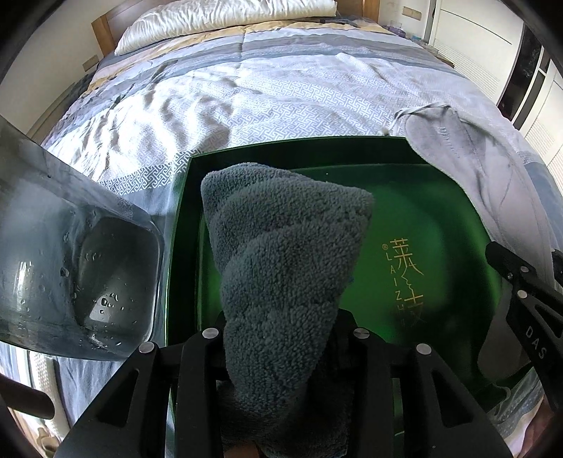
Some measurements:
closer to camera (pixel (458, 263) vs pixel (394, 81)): pixel (458, 263)
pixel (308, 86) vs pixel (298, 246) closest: pixel (298, 246)
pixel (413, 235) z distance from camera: 0.144 m
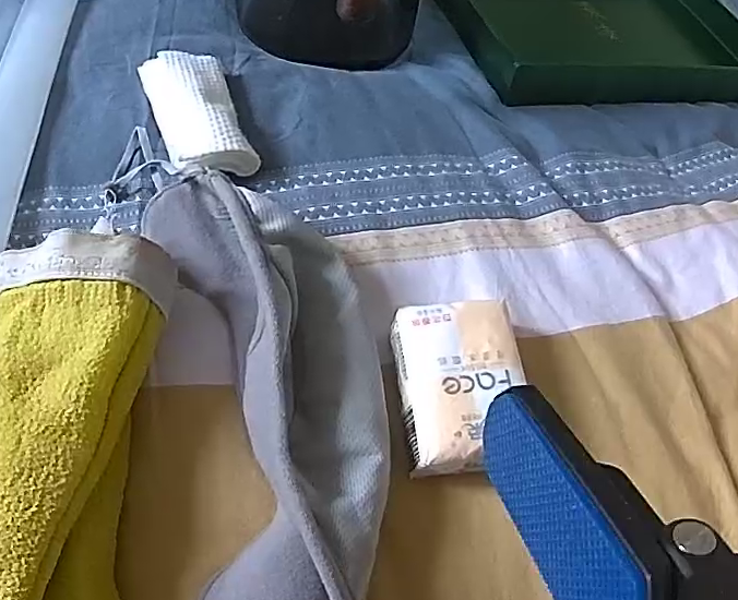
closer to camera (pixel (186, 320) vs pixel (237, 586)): pixel (237, 586)
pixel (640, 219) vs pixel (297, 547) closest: pixel (297, 547)
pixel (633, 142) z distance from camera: 0.444 m
